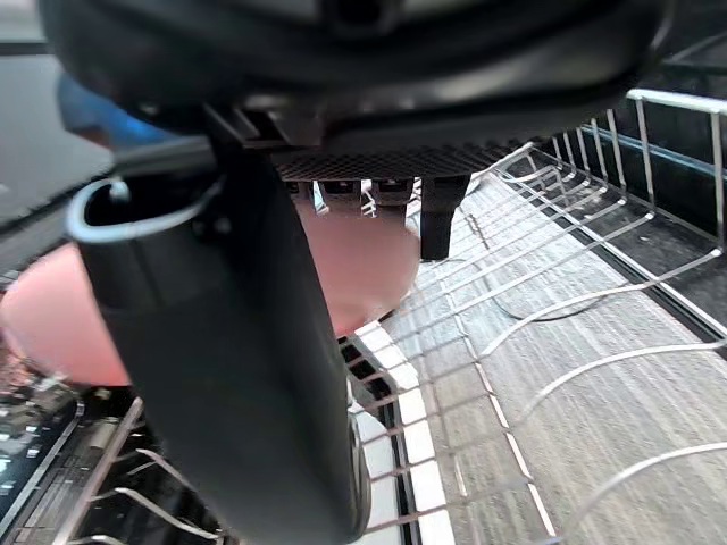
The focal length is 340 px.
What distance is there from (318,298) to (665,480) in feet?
1.995

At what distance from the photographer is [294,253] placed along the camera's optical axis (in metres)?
0.063

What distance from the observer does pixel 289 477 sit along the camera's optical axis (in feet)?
0.231

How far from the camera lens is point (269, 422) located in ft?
0.204

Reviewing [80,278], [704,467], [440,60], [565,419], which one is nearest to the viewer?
[440,60]

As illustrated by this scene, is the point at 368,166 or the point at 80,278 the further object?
the point at 80,278

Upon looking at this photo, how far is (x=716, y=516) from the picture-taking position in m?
0.391

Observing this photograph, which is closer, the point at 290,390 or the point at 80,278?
the point at 290,390

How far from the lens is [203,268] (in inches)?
1.94

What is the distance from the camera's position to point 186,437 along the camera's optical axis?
0.199 feet

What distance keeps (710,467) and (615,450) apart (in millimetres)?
107

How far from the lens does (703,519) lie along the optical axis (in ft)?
1.298

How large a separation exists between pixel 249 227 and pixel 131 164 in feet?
0.061

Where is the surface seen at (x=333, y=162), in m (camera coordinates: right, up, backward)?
(-0.007, 0.024, -0.074)

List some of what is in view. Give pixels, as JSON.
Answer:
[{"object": "cup", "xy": [365, 267]}]

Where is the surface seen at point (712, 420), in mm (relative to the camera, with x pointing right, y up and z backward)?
(470, -196, -455)

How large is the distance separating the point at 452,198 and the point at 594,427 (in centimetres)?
58.8

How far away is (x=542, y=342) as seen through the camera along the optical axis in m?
0.683
